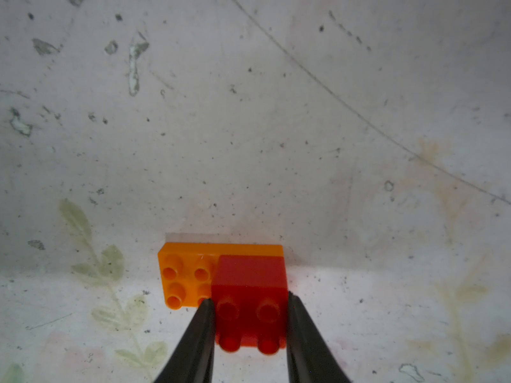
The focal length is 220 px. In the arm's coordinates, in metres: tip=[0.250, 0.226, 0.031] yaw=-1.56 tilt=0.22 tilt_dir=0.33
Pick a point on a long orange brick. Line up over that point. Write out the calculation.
Long orange brick: pixel (185, 275)
Going straight down, the gripper lands at: (248, 309)
Offset right in the picture ≈ -0.033 m
Offset up in the picture ≈ 0.004 m
Picture right, in the arm's axes = (cos(yaw), sin(yaw)) = (cos(-1.56), sin(-1.56)) = (0.011, -1.000)
Picture up, in the arm's axes = (-sin(yaw), cos(yaw)) = (1.000, 0.011)
Move = offset right * picture right + offset up * picture up = -0.033 * (0.011, -1.000) + 0.004 * (1.000, 0.011) = (0.004, 0.033) m
Target = tip + move = (0.250, 0.226) + (0.004, 0.033) = (0.254, 0.259) m
Distance to move = sqrt(0.004^2 + 0.033^2) = 0.033 m
Lined up to begin with (within 0.02 m)? 0.033 >= 0.02, so no
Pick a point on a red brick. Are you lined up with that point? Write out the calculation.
Red brick: pixel (248, 279)
Going straight down, the gripper lands at: (248, 309)
Offset right in the picture ≈ 0.000 m
Offset up in the picture ≈ 0.015 m
Picture right, in the arm's axes = (cos(yaw), sin(yaw)) = (cos(-1.56), sin(-1.56)) = (0.011, -1.000)
Picture up, in the arm's axes = (-sin(yaw), cos(yaw)) = (1.000, 0.011)
Move = offset right * picture right + offset up * picture up = 0.000 * (0.011, -1.000) + 0.015 * (1.000, 0.011) = (0.015, 0.000) m
Target = tip + move = (0.250, 0.226) + (0.015, 0.000) = (0.265, 0.226) m
Distance to move = sqrt(0.015^2 + 0.000^2) = 0.015 m
Lined up (within 0.02 m)? 0.015 < 0.02, so yes
